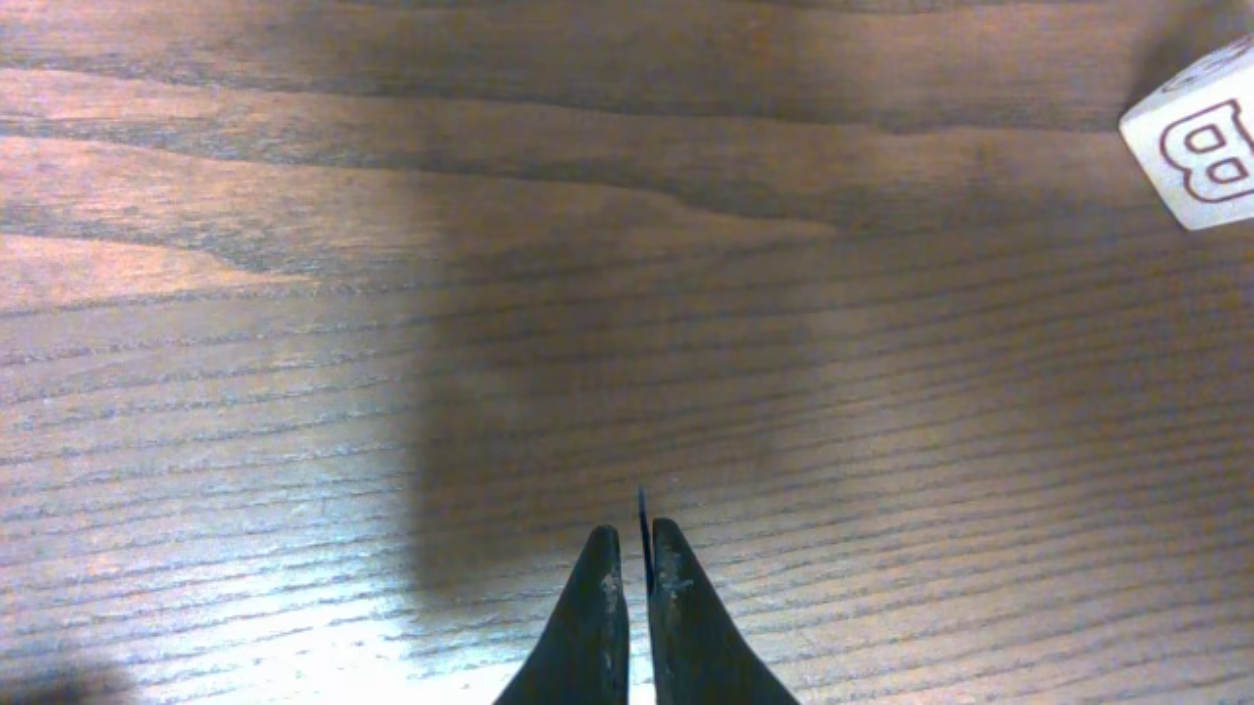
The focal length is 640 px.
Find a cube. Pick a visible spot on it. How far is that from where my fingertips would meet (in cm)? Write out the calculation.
Where the fingertips would meet: pixel (619, 583), depth ≈ 9.5 cm
Cube: pixel (1186, 128), depth ≈ 12.7 cm
Forward = object depth - fingertip depth = 12.7 - 9.5 = 3.2 cm
Right of the fingertips ≈ 11.4 cm
Down from the fingertips ≈ -7.9 cm
Total distance = √(forward² + right² + down²) = √(3.2² + 11.4² + (-7.9)²) = 14.2 cm
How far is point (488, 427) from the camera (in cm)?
11.9
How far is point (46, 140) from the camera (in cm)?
11.2
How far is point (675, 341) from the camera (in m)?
0.125
